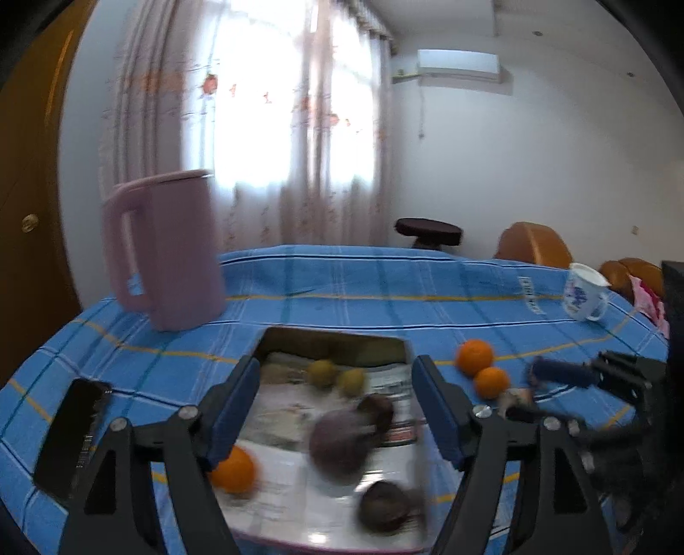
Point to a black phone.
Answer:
[73, 436]

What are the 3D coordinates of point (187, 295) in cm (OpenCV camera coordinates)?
(-19.7, 0.5, 31.3)

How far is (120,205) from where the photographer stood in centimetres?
20.4

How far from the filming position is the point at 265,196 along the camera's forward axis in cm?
118.3

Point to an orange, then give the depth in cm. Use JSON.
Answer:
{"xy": [233, 470], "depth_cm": 12.7}

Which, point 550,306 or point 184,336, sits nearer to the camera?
point 184,336

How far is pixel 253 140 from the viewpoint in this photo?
1019 mm

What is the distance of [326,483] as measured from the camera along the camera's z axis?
0.500ft

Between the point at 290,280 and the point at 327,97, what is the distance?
1465mm

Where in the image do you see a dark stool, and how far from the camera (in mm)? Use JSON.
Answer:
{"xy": [428, 229], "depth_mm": 1983}

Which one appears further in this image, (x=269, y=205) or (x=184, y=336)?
(x=269, y=205)

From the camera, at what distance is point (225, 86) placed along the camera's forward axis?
30.02 inches

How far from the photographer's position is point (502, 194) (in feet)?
6.49

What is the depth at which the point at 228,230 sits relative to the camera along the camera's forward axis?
106.5 cm

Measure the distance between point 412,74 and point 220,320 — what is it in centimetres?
285.2

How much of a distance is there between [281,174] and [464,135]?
1.88 metres

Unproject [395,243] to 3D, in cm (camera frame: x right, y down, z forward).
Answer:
(61.4, -48.0, 254.2)

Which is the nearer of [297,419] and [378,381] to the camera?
[297,419]

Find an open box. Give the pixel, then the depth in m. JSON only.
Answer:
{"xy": [334, 342], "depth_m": 0.261}

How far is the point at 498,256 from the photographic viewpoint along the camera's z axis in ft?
6.21

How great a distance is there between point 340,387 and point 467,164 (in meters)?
2.56

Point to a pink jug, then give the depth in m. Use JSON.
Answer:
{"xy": [167, 252], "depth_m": 0.279}
